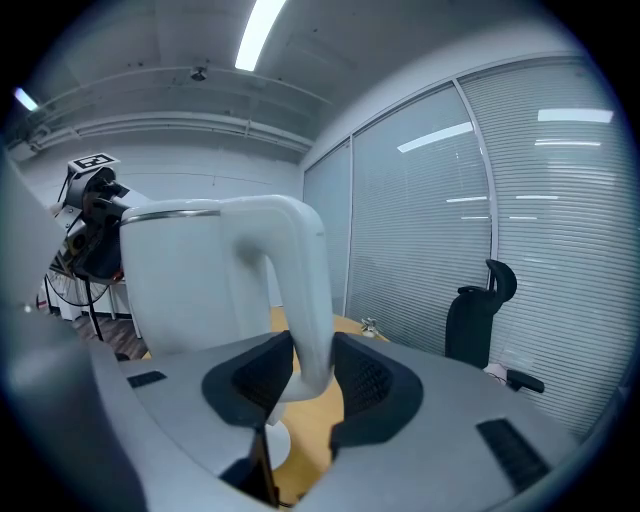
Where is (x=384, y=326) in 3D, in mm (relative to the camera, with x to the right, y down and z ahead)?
(505, 537, 1044)

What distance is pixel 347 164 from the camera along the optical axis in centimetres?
142.1

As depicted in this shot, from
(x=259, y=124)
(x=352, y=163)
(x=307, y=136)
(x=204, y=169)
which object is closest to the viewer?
(x=352, y=163)

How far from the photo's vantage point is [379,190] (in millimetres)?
1108

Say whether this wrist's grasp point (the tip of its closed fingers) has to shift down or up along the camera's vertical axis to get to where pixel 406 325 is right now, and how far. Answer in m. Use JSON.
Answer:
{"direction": "down", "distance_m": 0.419}

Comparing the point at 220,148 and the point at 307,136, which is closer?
the point at 220,148

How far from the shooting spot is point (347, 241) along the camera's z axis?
1427 millimetres

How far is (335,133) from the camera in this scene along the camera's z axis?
1.562m

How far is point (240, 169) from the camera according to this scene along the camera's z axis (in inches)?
75.97

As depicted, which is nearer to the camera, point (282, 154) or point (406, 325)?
point (406, 325)

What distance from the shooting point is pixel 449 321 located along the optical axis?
35.0 centimetres

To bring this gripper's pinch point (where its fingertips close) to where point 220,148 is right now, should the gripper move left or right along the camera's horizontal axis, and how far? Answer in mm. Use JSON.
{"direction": "left", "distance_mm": 1472}

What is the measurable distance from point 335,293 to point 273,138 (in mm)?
2243

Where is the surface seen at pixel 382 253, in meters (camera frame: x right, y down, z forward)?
(0.484, -0.022, 1.093)

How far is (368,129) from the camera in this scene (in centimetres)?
114.9

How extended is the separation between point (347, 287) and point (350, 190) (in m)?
0.943

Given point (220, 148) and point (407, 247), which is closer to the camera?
point (407, 247)

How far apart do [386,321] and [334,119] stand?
92.93 inches

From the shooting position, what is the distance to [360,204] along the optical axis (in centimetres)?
128.4

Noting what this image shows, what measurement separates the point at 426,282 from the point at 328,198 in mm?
1329

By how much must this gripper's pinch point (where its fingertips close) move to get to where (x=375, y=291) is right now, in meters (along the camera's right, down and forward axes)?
(0.458, 0.225, 1.033)

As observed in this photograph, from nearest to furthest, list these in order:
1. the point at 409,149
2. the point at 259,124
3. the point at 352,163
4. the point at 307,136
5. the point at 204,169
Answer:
the point at 409,149 < the point at 352,163 < the point at 259,124 < the point at 204,169 < the point at 307,136

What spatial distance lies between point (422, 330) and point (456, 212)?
2.434 ft

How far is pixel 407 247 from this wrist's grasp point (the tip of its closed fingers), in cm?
102.4

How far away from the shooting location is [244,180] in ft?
6.458

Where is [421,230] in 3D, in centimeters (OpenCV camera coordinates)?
(65.1, -16.5, 84.2)

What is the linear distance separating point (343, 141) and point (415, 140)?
2.894ft
